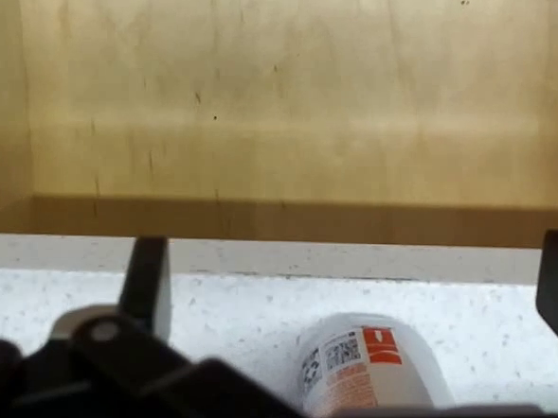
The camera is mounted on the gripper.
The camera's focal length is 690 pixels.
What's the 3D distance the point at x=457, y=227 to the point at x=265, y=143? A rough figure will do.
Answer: 0.13 metres
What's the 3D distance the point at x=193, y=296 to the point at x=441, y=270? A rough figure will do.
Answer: 0.10 metres
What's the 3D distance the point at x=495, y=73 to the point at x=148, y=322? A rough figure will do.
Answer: 0.33 metres
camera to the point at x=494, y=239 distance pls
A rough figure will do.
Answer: 0.44 metres
